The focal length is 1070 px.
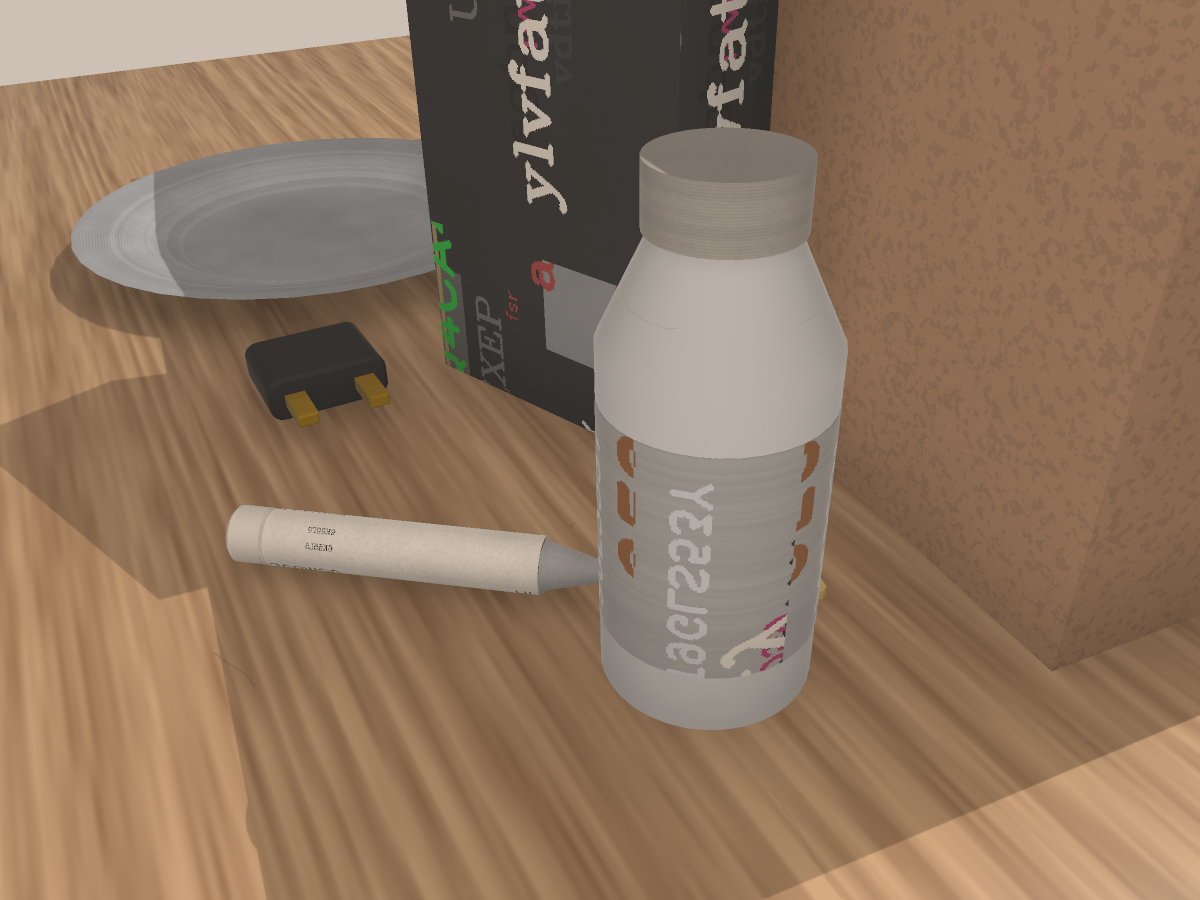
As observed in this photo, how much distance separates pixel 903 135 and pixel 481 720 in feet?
0.522

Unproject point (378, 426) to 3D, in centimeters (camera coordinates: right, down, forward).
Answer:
(-6.8, -0.7, 32.8)

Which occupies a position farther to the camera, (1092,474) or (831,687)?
(831,687)

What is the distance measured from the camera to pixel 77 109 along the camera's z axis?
63.8 cm

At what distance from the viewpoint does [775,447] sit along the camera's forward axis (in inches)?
7.36

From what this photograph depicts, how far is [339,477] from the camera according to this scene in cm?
30.5

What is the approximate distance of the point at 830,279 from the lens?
281 millimetres

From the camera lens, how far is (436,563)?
256 millimetres

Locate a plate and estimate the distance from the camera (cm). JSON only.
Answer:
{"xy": [267, 222], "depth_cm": 46.4}

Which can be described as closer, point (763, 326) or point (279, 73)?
point (763, 326)

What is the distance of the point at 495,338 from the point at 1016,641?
0.575ft

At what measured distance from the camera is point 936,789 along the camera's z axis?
8.26 inches

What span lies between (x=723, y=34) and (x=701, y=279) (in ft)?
0.336

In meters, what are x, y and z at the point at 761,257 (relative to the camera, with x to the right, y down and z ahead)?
(0.027, -0.032, 0.176)

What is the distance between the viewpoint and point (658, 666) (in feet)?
0.714

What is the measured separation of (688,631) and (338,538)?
0.317ft

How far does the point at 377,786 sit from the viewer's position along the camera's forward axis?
8.38 inches

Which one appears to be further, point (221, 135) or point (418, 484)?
point (221, 135)

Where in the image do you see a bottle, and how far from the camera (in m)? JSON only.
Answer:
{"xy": [716, 432], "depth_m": 0.184}
